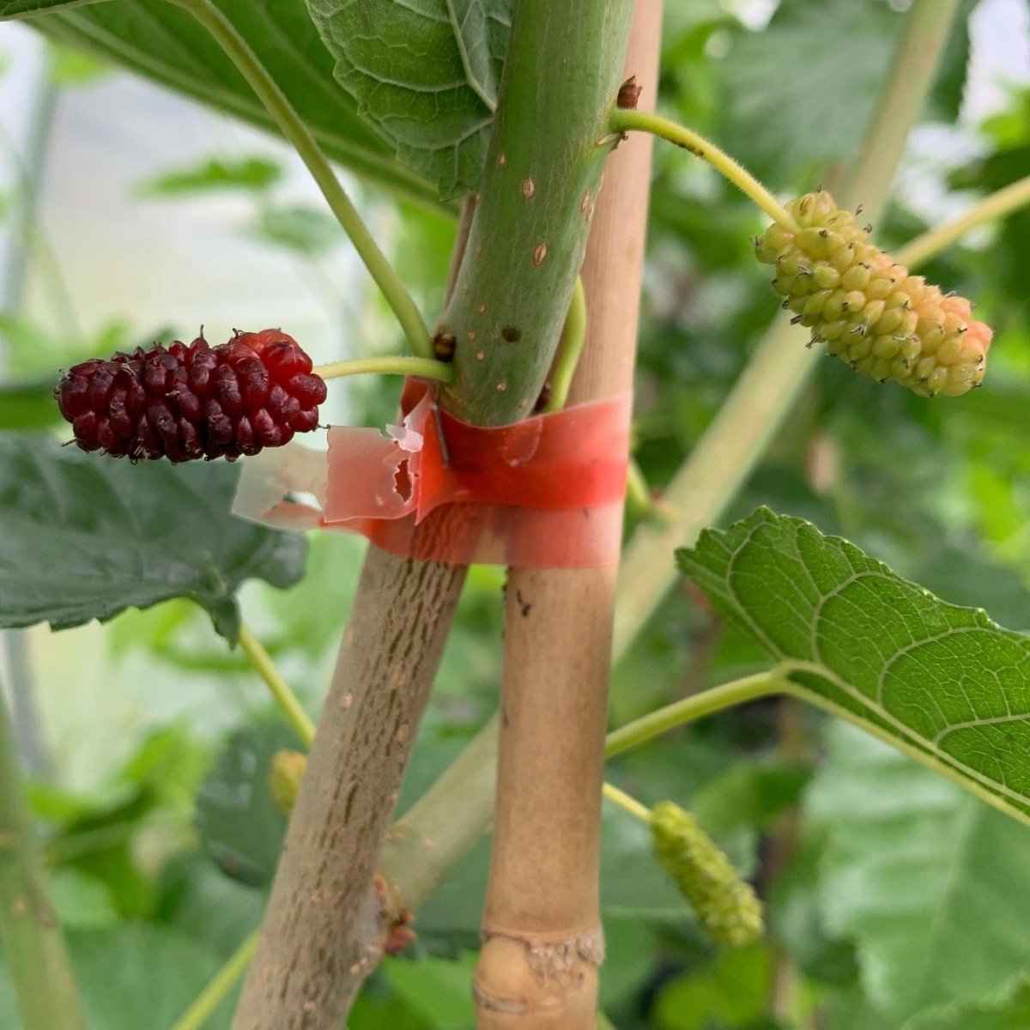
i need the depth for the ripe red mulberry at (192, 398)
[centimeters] 13.7
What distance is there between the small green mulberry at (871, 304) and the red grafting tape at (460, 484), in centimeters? 5.1
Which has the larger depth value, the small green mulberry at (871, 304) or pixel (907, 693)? pixel (907, 693)
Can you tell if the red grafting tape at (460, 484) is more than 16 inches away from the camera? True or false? False.
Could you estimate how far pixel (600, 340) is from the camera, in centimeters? 18.1
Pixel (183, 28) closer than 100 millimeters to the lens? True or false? False.
